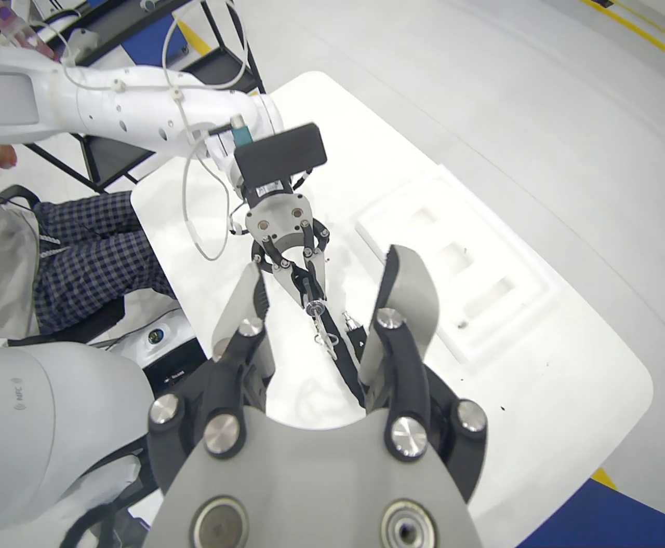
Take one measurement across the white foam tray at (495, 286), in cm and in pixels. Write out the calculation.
Real span ≈ 33.5 cm
Opposite edges: (404, 185), (521, 336)
Span in the image = √((521 − 404)² + (336 − 185)²) = 191 px
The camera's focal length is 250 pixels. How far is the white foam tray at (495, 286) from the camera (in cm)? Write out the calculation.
Distance = focal length × real span ÷ span in the image = 250 × 33.5 ÷ 191 = 43.8 cm
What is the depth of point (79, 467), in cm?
26.5
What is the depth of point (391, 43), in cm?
154.3
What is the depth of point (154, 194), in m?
0.587
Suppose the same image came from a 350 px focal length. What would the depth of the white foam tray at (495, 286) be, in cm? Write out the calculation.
Distance = focal length × real span ÷ span in the image = 350 × 33.5 ÷ 191 = 61.4 cm
